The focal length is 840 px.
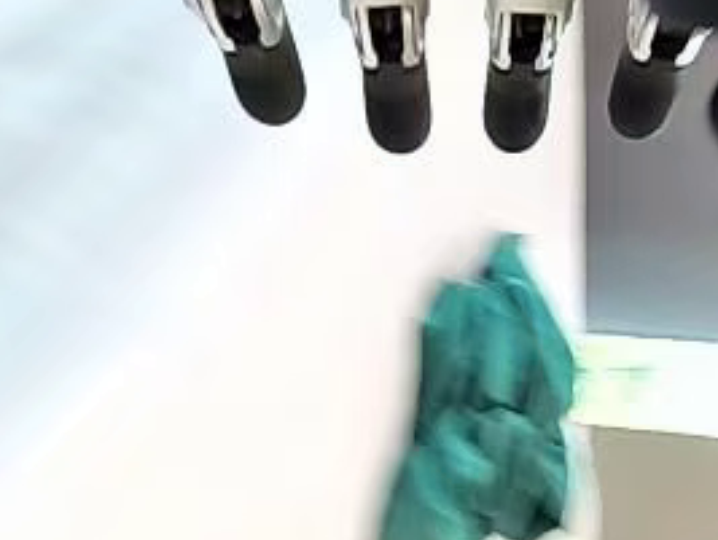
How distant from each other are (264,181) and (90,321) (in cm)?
12.1

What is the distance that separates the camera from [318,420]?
443mm

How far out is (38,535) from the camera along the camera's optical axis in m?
0.274

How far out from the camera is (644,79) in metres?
0.159

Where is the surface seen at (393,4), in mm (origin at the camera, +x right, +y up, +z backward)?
(7, 48, -156)

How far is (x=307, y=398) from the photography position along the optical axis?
0.434m

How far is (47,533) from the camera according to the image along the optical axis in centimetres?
27.8

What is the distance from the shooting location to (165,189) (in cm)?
36.7

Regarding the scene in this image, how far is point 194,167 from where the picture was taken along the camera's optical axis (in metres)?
0.382

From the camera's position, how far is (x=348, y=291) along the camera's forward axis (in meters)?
0.475

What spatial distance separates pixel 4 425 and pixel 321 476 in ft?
0.663

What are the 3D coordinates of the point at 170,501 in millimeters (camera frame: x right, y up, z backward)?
(-69, -88, -331)

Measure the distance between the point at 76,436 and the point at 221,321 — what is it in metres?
0.085

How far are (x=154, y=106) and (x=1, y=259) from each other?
11.0 cm

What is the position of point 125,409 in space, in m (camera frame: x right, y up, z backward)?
(-0.080, -0.050, -0.313)

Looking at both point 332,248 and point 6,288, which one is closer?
point 6,288

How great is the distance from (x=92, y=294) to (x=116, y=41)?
0.139 meters

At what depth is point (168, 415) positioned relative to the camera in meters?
0.333

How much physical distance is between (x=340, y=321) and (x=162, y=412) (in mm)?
153
